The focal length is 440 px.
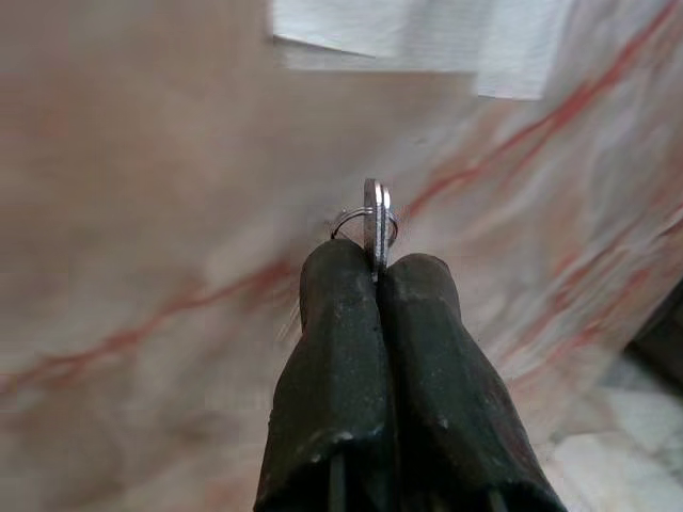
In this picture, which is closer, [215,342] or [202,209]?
[202,209]

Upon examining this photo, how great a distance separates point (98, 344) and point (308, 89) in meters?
0.081

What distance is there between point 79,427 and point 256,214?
0.080 m

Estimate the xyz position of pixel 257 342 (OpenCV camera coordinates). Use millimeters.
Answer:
(-28, 29, 142)

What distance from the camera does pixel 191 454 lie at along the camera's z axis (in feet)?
0.529

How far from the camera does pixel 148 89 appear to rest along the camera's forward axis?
0.078m

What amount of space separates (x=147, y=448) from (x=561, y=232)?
20.9 centimetres

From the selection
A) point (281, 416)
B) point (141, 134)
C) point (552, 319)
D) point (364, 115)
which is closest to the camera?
point (281, 416)

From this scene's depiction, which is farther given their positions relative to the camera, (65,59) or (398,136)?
(398,136)

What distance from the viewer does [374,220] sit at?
3.96 inches

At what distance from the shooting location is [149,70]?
76 millimetres

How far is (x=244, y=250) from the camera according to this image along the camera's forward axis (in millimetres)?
116

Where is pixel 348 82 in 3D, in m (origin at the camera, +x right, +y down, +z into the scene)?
(0.001, -0.041, 0.102)

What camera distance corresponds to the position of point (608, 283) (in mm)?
337

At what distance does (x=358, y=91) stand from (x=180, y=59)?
4.3 centimetres

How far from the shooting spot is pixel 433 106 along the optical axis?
121mm

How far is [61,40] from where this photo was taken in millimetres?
67
